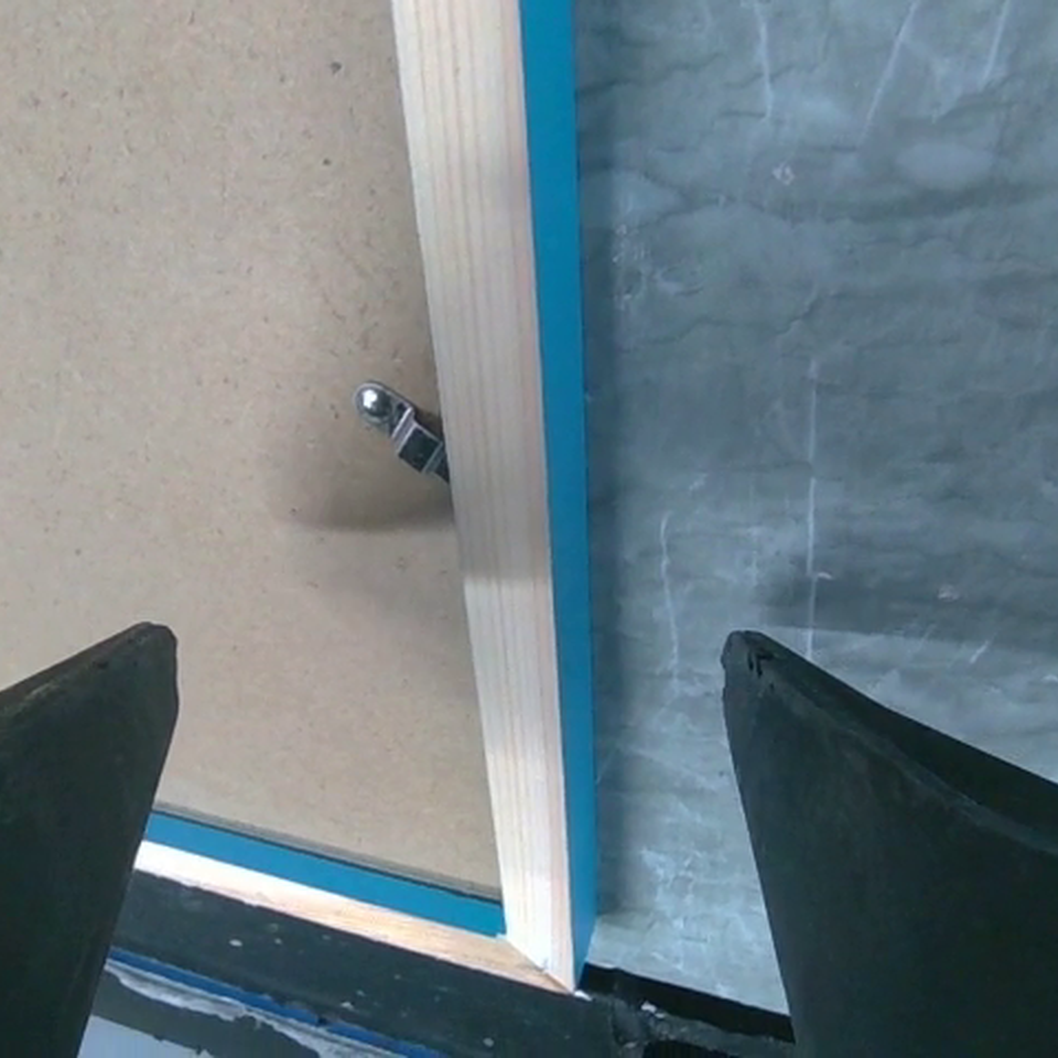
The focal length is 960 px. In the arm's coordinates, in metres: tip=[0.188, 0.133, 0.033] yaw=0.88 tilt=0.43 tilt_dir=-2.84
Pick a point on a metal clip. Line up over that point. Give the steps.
Metal clip: at (391, 413)
Going straight down, the gripper lands at: (460, 619)
Error right in the image ~ -0.017 m
Error up in the image ~ 0.026 m
Image right, in the arm's axes = (cos(yaw), sin(yaw)) = (cos(0.88), sin(0.88)) = (0.637, 0.771)
Image up, in the arm's axes = (-sin(yaw), cos(yaw)) = (-0.771, 0.637)
Move = error right * image right + error up * image up = -0.017 * (0.637, 0.771) + 0.026 * (-0.771, 0.637) = (-0.031, 0.003) m
Goal = tip + move = (0.188, 0.133) + (-0.031, 0.003) = (0.157, 0.136) m
Distance to move = sqrt((-0.031)**2 + 0.003**2) = 0.031 m
Lined up before moving (within 0.02 m)? 0.031 >= 0.02, so no
